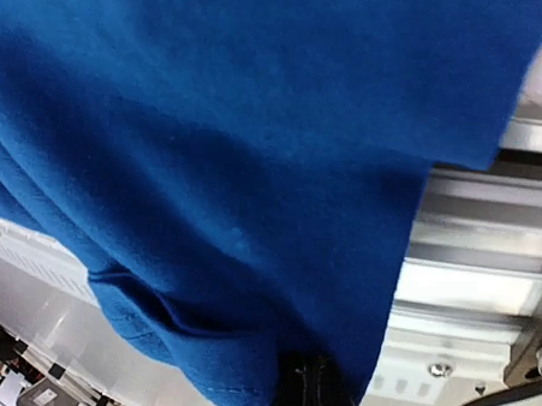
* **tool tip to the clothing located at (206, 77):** 0.073 metres
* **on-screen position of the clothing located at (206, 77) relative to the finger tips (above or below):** above
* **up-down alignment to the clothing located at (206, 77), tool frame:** up 0.069 metres
